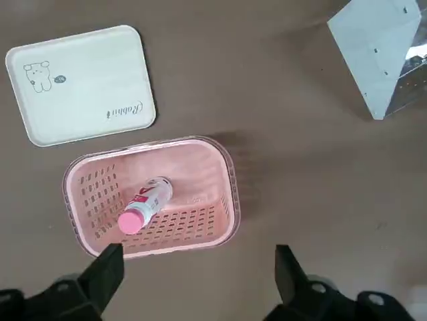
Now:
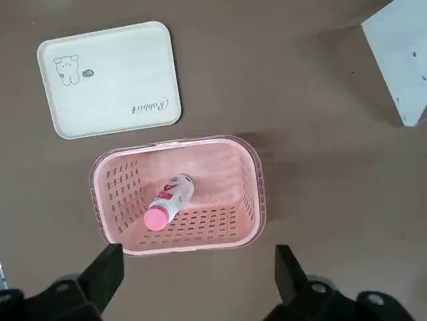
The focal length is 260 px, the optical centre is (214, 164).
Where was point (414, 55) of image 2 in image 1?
[375, 51]
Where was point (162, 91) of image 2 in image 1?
[136, 95]
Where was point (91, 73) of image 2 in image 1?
[63, 79]
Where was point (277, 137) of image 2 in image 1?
[252, 135]
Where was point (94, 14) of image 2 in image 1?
[62, 19]
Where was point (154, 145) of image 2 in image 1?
[126, 149]
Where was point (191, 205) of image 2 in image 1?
[170, 207]
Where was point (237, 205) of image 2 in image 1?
[216, 205]
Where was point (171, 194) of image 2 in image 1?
[146, 197]
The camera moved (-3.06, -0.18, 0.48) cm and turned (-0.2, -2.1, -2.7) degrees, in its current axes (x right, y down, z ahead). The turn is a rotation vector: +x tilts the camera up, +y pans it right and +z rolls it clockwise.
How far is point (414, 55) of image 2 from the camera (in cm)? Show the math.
Match in image 1: (375, 51)
Lens distortion: small
Without the rotation = (375, 51) rotated by (0.2, 2.1, 2.7) degrees = (394, 55)
Parallax in x = 394 − 414 = -20 px
Pixels from centre = 394 − 214 = 180 px
Depth = (focal length × move right − pixels from centre × move ahead) / parallax = (260 × (-3.06) − 180 × 0.48) / (-20) = (-795.6 − 86.4) / (-20) = -882 / (-20) = 44.1 cm
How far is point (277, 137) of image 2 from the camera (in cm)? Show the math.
Match in image 1: (252, 135)
Lens distortion: small
Without the rotation = (252, 135) rotated by (0.2, 2.1, 2.7) degrees = (263, 136)
Parallax in x = 263 − 277 = -14 px
Pixels from centre = 263 − 214 = 49 px
Depth = (focal length × move right − pixels from centre × move ahead) / parallax = (260 × (-3.06) − 49 × 0.48) / (-14) = (-795.6 − 23.52) / (-14) = -819.12 / (-14) = 58.5 cm
